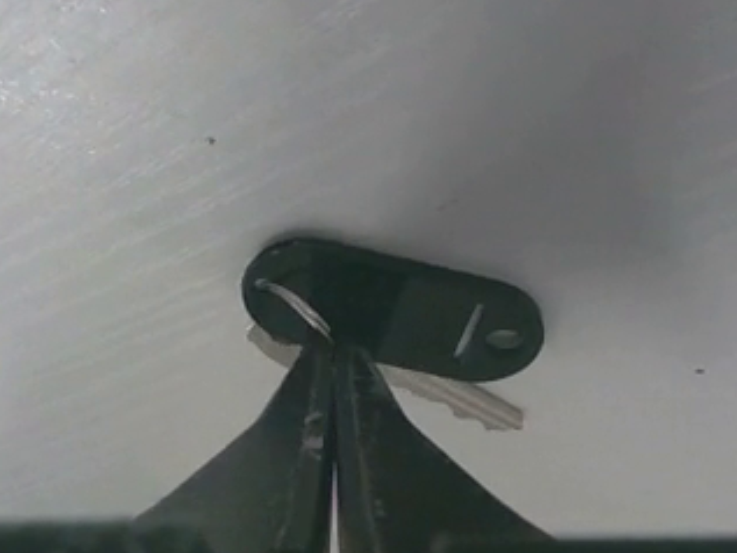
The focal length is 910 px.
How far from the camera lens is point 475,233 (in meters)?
0.138

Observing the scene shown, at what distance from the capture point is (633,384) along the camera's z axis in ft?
0.523

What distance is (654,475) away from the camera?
179 millimetres

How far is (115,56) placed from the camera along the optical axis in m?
0.122

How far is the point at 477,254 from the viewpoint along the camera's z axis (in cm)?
14.1

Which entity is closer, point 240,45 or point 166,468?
point 240,45

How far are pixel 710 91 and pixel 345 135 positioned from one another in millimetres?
48

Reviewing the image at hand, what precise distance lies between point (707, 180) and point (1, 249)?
0.377 feet

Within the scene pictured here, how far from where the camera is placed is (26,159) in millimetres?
139

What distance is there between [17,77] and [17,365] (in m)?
0.075

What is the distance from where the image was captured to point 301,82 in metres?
0.122

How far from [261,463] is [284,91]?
0.053m

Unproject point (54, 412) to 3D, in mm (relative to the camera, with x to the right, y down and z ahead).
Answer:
(-68, 29, 194)

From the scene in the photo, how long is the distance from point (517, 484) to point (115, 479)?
94 mm

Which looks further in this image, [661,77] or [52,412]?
[52,412]

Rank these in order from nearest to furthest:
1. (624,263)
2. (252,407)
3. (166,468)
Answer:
(624,263) < (252,407) < (166,468)

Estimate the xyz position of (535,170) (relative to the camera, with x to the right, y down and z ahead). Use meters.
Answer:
(0.023, -0.015, 0.128)

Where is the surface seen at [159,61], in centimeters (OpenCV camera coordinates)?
(-2.9, -2.9, 12.2)

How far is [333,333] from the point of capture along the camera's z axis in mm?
150

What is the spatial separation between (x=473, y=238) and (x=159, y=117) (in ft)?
0.164

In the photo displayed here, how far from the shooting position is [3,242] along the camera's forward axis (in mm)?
155

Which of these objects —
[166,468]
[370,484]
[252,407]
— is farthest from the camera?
[166,468]

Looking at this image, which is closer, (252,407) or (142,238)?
(142,238)
